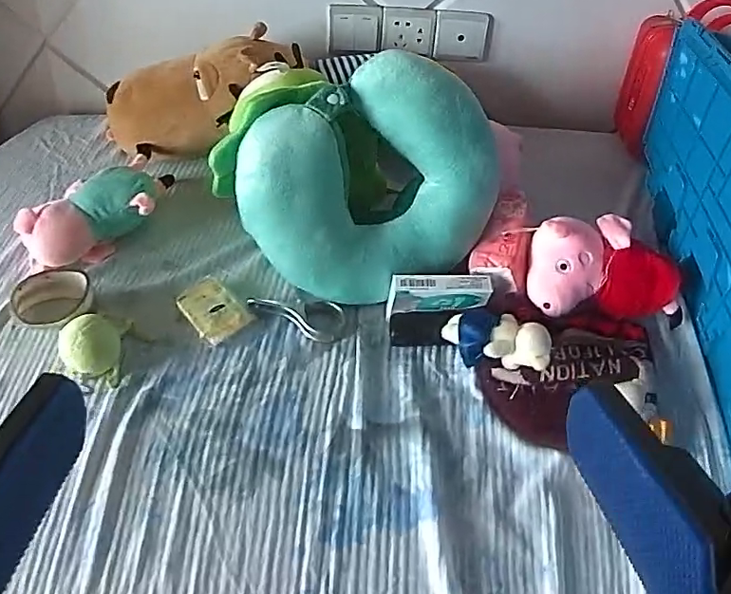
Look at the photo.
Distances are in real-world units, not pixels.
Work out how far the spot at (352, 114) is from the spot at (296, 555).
Roughly 426 mm
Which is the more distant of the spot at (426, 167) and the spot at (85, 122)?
The spot at (85, 122)
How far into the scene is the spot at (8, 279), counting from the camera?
Roughly 627 mm
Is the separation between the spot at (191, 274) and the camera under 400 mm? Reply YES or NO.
NO
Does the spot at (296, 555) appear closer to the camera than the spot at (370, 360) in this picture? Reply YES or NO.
YES
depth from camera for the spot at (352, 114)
Roughly 574 mm
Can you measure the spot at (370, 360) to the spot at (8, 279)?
Roughly 452 mm
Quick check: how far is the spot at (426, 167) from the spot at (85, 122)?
Roughly 592 mm
